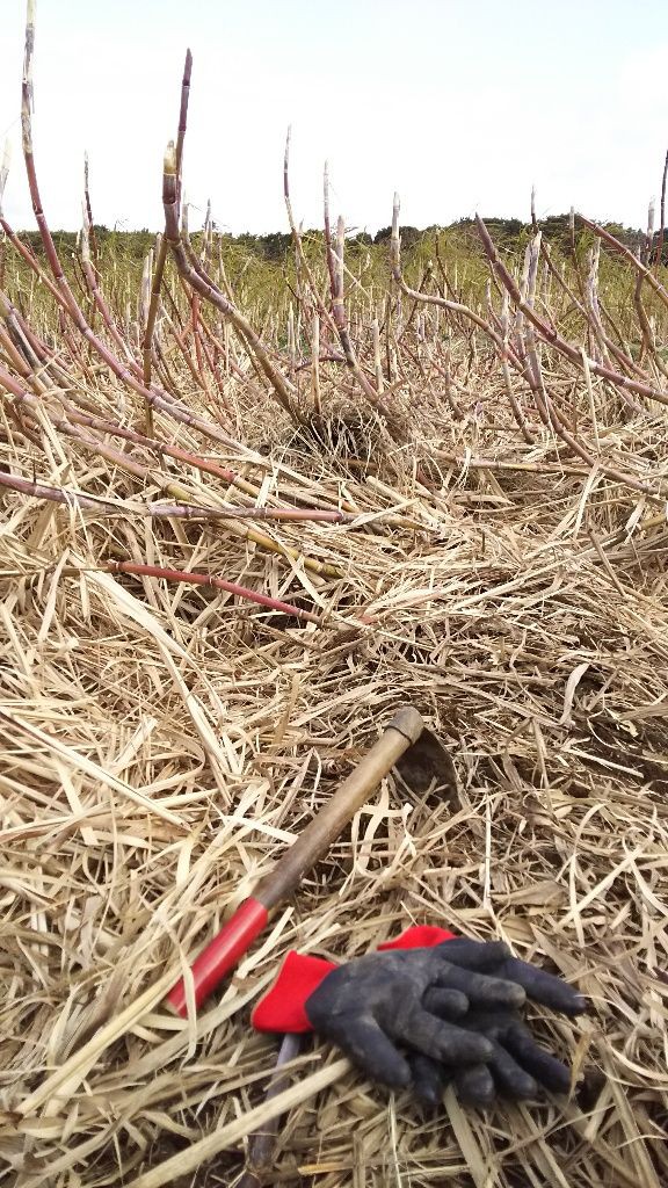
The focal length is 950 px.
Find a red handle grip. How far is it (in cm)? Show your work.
Position in the image: (222, 954)
Edges: (175, 1009), (263, 903)
Span in pixels = √((263 − 175)² + (1009 − 903)²) = 138 px
True span ≈ 10.4 cm
Depth = focal length × true span ÷ span in pixels = 950 × 10.4 ÷ 138 = 71.6 cm
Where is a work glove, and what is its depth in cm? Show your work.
Position in the image: (409, 1006)
Edges: (254, 1011), (580, 999)
Span in pixels = √((580 − 254)² + (1011 − 999)²) = 326 px
True span ≈ 22.4 cm
Depth = focal length × true span ÷ span in pixels = 950 × 22.4 ÷ 326 = 65.3 cm
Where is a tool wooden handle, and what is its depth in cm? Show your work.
Position in the image: (296, 860)
Edges: (175, 1009), (418, 712)
Span in pixels = √((418 − 175)² + (1009 − 712)²) = 384 px
True span ≈ 31.3 cm
Depth = focal length × true span ÷ span in pixels = 950 × 31.3 ÷ 384 = 77.4 cm
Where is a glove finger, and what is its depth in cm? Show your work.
Position in the image: (438, 1037)
Edges: (389, 1021), (489, 1055)
Span in pixels = √((489 − 389)² + (1055 − 1021)²) = 106 px
True span ≈ 7.1 cm
Depth = focal length × true span ÷ span in pixels = 950 × 7.1 ÷ 106 = 63.6 cm
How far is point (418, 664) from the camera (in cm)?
98.8
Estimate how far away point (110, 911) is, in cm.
76.1
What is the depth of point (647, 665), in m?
0.980
